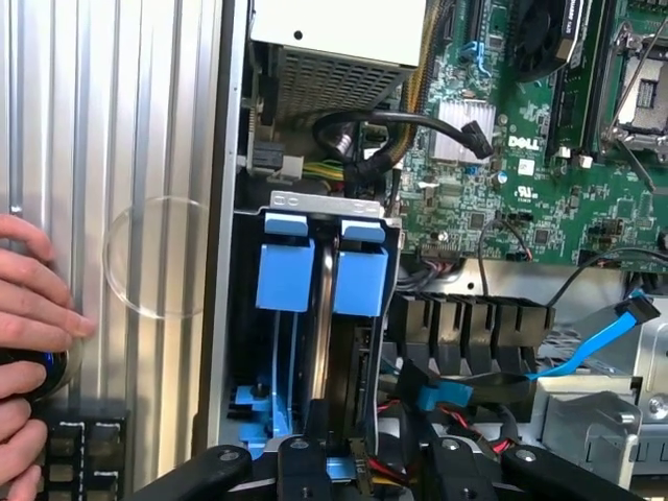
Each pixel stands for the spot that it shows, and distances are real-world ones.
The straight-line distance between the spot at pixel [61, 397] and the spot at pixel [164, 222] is 6.1 inches.
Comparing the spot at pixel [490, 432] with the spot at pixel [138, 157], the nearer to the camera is the spot at pixel [490, 432].
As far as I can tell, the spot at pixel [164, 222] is 12.2 inches from the camera.
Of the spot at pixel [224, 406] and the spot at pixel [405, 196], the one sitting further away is the spot at pixel [405, 196].
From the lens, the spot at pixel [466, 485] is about 3.1 inches away.
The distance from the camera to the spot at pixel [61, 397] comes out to 12.2 inches.
